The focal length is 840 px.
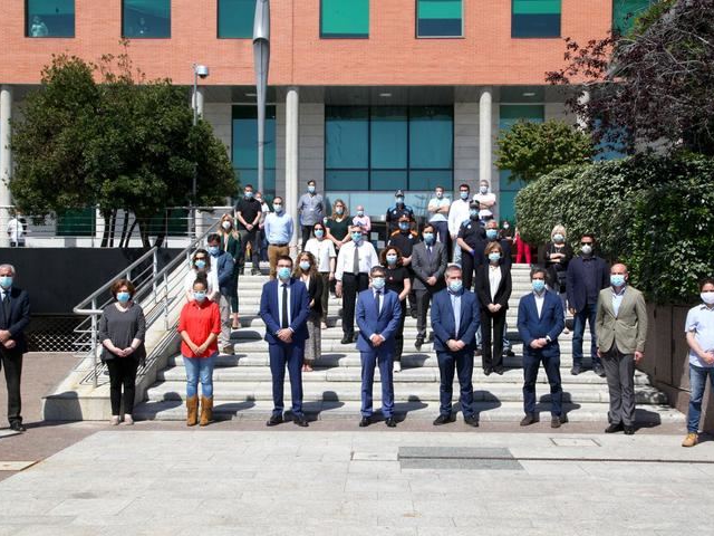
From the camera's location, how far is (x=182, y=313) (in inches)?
413

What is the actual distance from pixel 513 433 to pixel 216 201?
52.2 feet

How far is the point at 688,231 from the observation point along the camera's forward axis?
10.8m

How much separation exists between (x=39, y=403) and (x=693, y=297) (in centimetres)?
915

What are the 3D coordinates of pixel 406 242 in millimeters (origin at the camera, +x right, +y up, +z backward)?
(826, 418, -14006)

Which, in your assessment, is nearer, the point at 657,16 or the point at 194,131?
the point at 657,16

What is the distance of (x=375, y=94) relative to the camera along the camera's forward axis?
31.0m

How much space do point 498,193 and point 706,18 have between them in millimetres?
20768

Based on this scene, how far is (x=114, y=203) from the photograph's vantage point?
19437mm

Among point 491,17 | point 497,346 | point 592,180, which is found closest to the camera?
point 497,346

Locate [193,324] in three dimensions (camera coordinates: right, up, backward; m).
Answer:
(-2.02, -0.69, -10.39)

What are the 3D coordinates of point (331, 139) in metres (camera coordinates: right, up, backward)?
(-0.97, 5.00, -32.66)

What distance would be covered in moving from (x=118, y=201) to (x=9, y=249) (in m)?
2.93

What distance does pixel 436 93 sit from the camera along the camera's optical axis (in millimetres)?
31008

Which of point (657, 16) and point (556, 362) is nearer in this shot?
point (556, 362)

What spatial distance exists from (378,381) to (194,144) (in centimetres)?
1043

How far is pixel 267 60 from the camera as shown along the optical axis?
22.5 m

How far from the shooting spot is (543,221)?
17240mm

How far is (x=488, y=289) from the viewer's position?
1185 cm

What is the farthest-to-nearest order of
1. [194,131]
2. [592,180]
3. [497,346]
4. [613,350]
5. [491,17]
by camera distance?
[491,17]
[194,131]
[592,180]
[497,346]
[613,350]

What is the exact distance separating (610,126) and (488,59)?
60.9 ft

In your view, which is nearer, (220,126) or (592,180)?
(592,180)

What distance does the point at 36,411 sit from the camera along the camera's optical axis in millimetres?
11559
